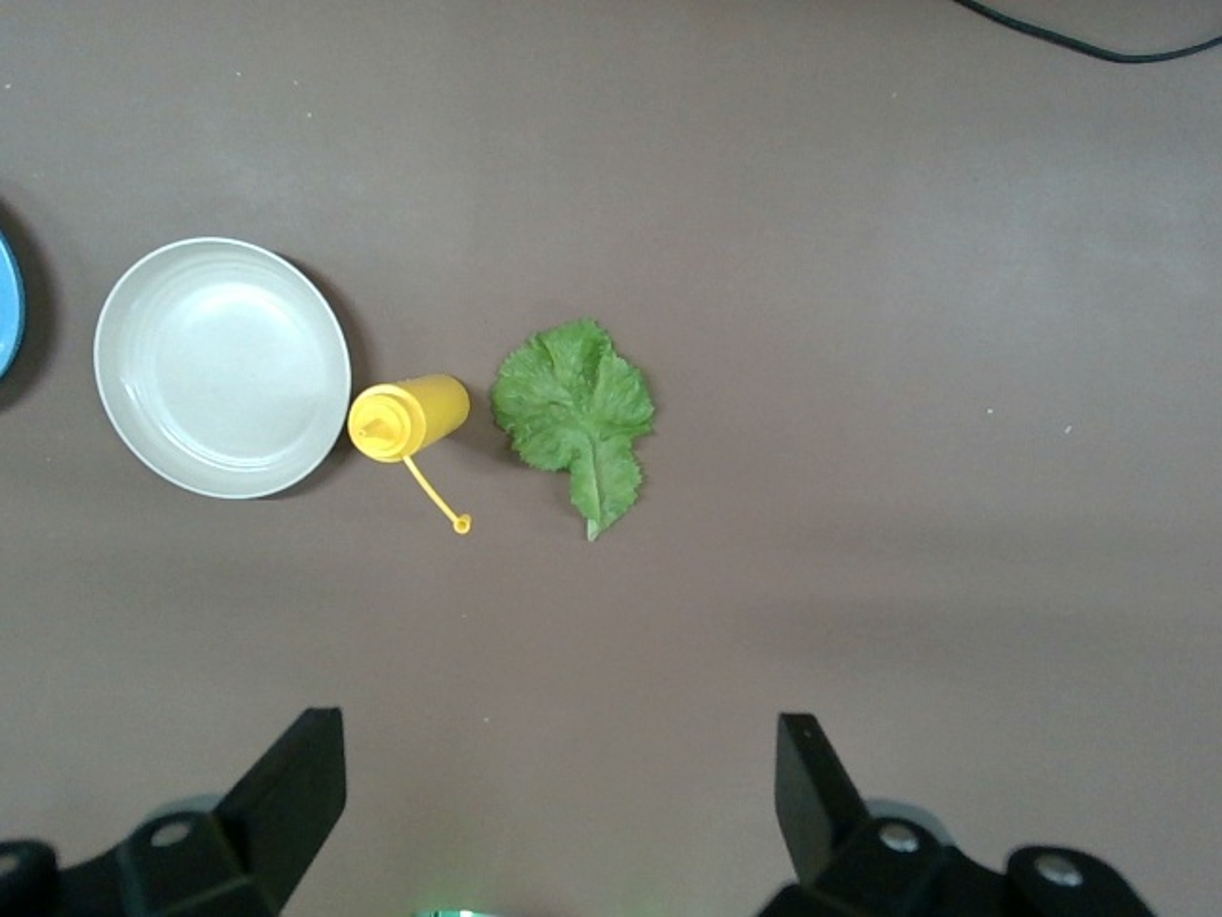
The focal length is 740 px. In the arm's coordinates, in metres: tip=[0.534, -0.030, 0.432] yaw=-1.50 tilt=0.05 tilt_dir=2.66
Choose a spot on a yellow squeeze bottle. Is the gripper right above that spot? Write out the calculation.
Yellow squeeze bottle: pixel (396, 419)
Spot straight below the gripper: (610, 453)
Error right in the picture ≈ -0.122 m
Error up in the picture ≈ 0.043 m
Picture right, in the arm's axes = (cos(yaw), sin(yaw)) = (cos(-1.50), sin(-1.50)) = (0.071, -0.997)
Picture up, in the arm's axes = (-sin(yaw), cos(yaw)) = (0.997, 0.071)
Move = error right · picture right + error up · picture up = -0.122 · (0.071, -0.997) + 0.043 · (0.997, 0.071) = (0.034, 0.125) m
Target = tip + move = (0.534, -0.030) + (0.034, 0.125) = (0.568, 0.095) m
Length of the move = √(0.034² + 0.125²) = 0.130 m
Lined up (within 0.02 m)? 0.130 ≥ 0.02, so no
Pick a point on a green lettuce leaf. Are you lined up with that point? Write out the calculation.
Green lettuce leaf: pixel (569, 402)
Spot straight below the gripper: (610, 453)
Error right in the picture ≈ -0.031 m
Error up in the picture ≈ 0.040 m
Picture right, in the arm's axes = (cos(yaw), sin(yaw)) = (cos(-1.50), sin(-1.50)) = (0.071, -0.997)
Picture up, in the arm's axes = (-sin(yaw), cos(yaw)) = (0.997, 0.071)
Move = error right · picture right + error up · picture up = -0.031 · (0.071, -0.997) + 0.040 · (0.997, 0.071) = (0.038, 0.034) m
Target = tip + move = (0.534, -0.030) + (0.038, 0.034) = (0.572, 0.004) m
Length of the move = √(0.038² + 0.034²) = 0.051 m
Lined up (within 0.02 m)? 0.051 ≥ 0.02, so no
